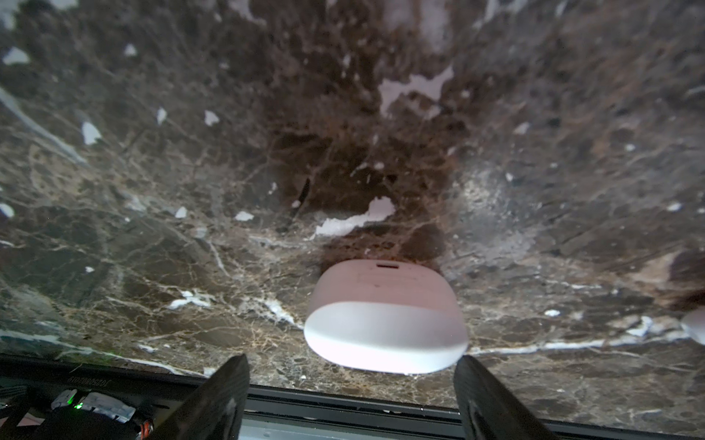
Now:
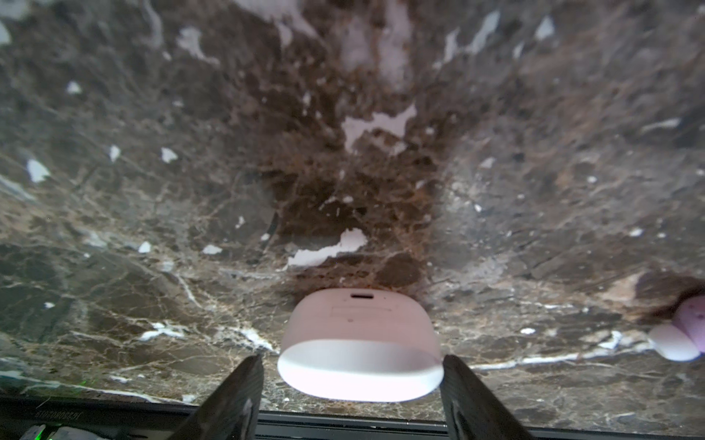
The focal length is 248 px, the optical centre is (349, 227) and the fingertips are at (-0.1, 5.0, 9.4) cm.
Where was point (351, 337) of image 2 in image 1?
[378, 301]
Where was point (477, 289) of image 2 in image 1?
[502, 265]
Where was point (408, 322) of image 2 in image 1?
[433, 291]
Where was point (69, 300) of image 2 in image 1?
[107, 265]
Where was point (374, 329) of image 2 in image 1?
[401, 295]
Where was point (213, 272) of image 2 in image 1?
[243, 240]
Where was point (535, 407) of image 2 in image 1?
[555, 398]
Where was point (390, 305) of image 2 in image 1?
[415, 275]
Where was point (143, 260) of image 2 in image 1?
[178, 225]
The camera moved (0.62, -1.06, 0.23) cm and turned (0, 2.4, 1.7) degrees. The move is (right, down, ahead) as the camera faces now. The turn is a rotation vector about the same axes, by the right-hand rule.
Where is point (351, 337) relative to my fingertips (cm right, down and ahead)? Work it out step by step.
Same point in image 1: (378, 301)
Lens distortion: small
With the camera's turn undone = (378, 301) rotated by (0, -2.4, -1.7) degrees = (370, 300)
Disparity in y = 300 - 337 = -37 px
Pixels from centre = 300 - 227 = 73 px
Depth = (focal length * move down - pixels from centre * move ahead) / disparity = (248 * (-1.06) - 73 * 0.23) / (-37) = (-262.88 - 16.79) / (-37) = -279.67 / (-37) = 7.6 cm
Right of the camera ≈ 0.1 cm
Down from the camera ≈ 3.2 cm
Offset = (right, down, depth) - fingertips = (0.1, 3.2, 7.6) - (-0.1, 5.0, 9.4) = (0.2, -1.8, -1.8) cm
Between the fingers? no
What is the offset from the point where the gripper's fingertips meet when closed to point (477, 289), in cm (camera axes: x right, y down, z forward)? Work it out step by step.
Same point in image 1: (502, 265)
Lens distortion: small
With the camera's turn undone = (502, 265) rotated by (0, -2.4, -1.7) degrees = (489, 260)
Disparity in y = 260 - 289 = -29 px
Pixels from centre = 260 - 227 = 33 px
Depth = (focal length * move down - pixels from centre * move ahead) / disparity = (248 * (-1.06) - 33 * 0.23) / (-29) = (-262.88 - 7.59) / (-29) = -270.47 / (-29) = 9.3 cm
Right of the camera = (x - centre x) * depth / focal length = (477 - 349) * 9.3 / 248 = 4.8 cm
Down from the camera = (y - centre y) * depth / focal length = (289 - 227) * 9.3 / 248 = 2.3 cm
Offset = (right, down, depth) - fingertips = (4.8, 2.3, 9.3) - (-0.1, 5.0, 9.4) = (4.9, -2.7, -0.1) cm
Between the fingers? no
